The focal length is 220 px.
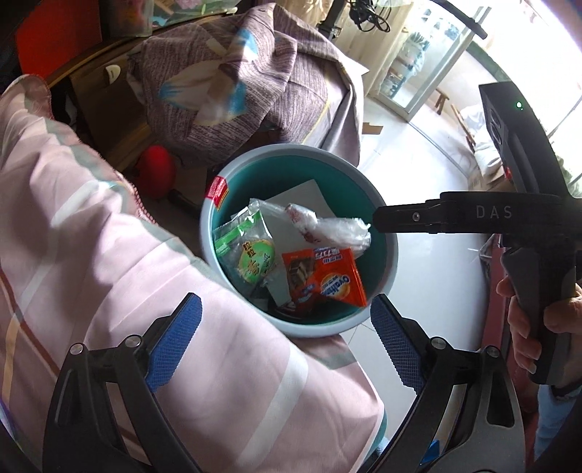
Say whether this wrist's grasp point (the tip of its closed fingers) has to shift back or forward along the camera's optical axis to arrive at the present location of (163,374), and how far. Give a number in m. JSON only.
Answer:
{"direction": "back", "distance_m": 0.065}

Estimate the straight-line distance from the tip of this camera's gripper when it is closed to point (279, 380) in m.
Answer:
0.054

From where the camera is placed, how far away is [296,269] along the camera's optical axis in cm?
27.0

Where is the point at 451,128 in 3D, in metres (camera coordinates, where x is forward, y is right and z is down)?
(1.705, 1.791, -1.175)

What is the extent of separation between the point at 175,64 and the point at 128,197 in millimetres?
228

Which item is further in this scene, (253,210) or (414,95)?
(414,95)

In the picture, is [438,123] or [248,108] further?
[438,123]

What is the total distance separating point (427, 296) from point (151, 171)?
1.116 metres

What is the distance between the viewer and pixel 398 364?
74 millimetres

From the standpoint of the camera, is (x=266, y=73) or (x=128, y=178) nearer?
(x=266, y=73)

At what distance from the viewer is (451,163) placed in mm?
1326

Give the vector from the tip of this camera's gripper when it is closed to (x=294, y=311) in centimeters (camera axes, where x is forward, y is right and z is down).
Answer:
(14.7, 1.2, 6.1)

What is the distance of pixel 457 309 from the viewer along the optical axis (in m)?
0.814

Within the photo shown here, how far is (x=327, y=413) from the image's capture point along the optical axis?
11.0 cm

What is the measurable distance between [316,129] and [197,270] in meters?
0.312

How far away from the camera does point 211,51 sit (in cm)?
22.1

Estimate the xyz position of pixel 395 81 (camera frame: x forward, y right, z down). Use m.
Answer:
(1.252, 0.842, -1.187)

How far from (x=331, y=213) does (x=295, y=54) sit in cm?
26.2

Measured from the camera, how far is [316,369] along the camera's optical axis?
135 mm

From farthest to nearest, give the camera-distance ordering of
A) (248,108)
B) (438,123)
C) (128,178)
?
(438,123) → (128,178) → (248,108)

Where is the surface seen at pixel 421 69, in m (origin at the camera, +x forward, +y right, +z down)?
(1.018, 0.961, -1.183)

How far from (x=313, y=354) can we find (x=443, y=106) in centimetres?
287.5

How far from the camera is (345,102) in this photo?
382 millimetres

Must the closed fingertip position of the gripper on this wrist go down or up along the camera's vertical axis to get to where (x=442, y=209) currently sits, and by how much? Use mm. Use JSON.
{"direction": "up", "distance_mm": 50}

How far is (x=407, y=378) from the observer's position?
0.211 ft

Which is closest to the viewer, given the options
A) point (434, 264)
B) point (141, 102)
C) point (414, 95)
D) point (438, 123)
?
point (141, 102)

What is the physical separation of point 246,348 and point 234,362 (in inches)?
0.48
